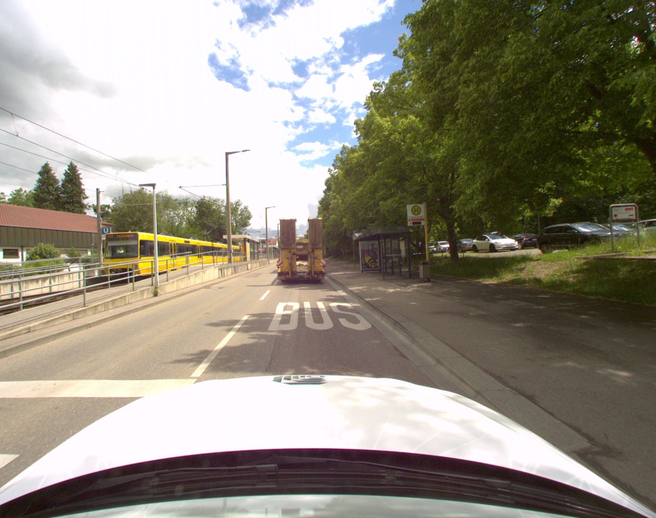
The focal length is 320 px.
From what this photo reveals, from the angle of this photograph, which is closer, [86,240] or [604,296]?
[604,296]

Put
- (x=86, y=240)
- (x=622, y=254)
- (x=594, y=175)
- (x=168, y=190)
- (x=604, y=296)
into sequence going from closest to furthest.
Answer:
(x=604, y=296) < (x=594, y=175) < (x=622, y=254) < (x=86, y=240) < (x=168, y=190)

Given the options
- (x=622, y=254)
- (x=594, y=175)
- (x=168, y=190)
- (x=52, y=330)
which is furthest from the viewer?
(x=168, y=190)

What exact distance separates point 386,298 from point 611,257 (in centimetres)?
870

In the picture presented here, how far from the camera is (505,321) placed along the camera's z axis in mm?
6436

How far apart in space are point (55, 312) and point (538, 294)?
12.2m

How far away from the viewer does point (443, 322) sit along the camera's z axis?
21.3 feet

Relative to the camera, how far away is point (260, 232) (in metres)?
44.6

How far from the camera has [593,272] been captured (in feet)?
36.9

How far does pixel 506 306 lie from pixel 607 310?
5.51 ft

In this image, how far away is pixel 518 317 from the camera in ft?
22.2

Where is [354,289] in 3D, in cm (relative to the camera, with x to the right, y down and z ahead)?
(91, 115, 1247)

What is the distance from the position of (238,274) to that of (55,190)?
42.4 metres

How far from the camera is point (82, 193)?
4699cm

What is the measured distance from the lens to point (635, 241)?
1493cm

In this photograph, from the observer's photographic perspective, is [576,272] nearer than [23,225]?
Yes

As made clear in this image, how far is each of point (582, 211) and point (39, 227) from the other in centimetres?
5196

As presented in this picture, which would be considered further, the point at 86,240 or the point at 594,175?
the point at 86,240

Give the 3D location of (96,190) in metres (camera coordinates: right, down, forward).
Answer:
(-18.24, -5.31, 23.34)

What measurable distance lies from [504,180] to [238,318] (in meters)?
6.91

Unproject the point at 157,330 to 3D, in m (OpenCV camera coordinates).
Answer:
(-3.62, 1.49, 6.46)

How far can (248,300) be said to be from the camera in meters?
11.1

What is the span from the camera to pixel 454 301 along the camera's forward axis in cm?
874
